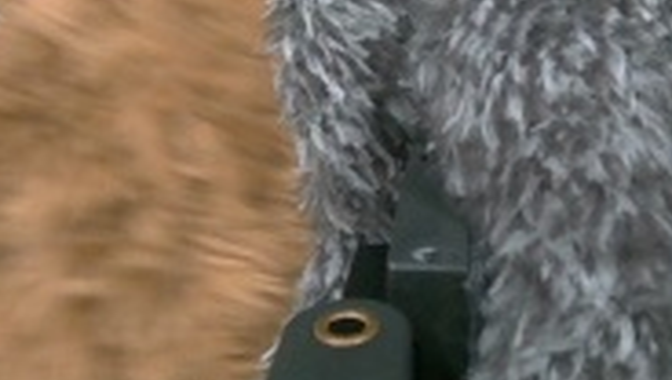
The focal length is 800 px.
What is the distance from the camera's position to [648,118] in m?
0.074

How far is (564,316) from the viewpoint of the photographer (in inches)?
2.59

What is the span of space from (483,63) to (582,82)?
11mm

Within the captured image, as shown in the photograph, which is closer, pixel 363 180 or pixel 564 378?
pixel 564 378

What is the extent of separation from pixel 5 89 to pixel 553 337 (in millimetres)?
130

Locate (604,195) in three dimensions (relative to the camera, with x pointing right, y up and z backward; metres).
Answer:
(0.024, -0.001, -0.070)

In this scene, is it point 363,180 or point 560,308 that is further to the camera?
point 363,180

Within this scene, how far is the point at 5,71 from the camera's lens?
0.163 meters

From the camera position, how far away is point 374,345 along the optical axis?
68 millimetres

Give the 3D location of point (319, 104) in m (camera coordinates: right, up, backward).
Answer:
(-0.002, 0.010, -0.092)

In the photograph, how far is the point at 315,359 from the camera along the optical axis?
6.7 centimetres

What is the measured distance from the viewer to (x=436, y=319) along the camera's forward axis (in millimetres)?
73

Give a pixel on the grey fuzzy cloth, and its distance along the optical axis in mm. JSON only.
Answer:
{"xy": [586, 12], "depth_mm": 79}

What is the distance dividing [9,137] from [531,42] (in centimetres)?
11.3

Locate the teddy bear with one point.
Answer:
[34, 199]

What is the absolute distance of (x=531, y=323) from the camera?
2.63 inches

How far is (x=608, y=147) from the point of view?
0.236 feet
